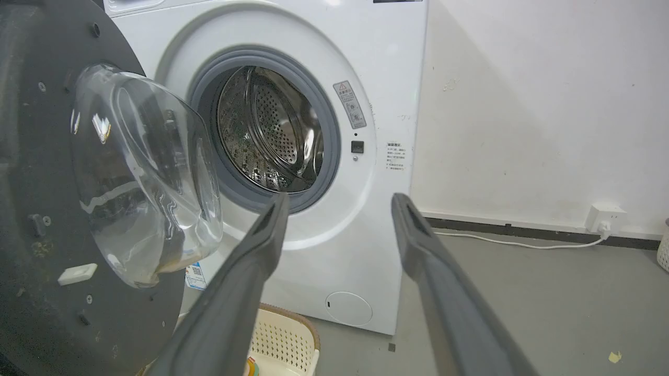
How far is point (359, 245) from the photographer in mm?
514

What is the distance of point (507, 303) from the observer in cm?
69.6

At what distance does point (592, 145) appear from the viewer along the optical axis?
777 mm

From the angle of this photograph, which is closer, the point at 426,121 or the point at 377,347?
the point at 377,347

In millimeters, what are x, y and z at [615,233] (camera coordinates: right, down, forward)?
(962, 164, 828)

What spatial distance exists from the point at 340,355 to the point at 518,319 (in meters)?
0.471

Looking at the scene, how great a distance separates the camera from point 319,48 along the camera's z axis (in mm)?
405

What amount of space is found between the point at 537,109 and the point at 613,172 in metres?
0.332

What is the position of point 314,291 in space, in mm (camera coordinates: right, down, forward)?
(-45, 251, 606)

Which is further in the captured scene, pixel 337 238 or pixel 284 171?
pixel 284 171

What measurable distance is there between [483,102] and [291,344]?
0.876 meters

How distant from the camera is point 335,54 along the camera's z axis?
1.312 feet

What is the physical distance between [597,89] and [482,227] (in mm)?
554

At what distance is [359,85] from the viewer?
1.331 feet

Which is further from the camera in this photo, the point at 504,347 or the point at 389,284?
the point at 389,284

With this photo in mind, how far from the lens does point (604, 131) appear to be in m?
0.753

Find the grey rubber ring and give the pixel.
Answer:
(335, 130)

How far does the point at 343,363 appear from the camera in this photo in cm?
57.4
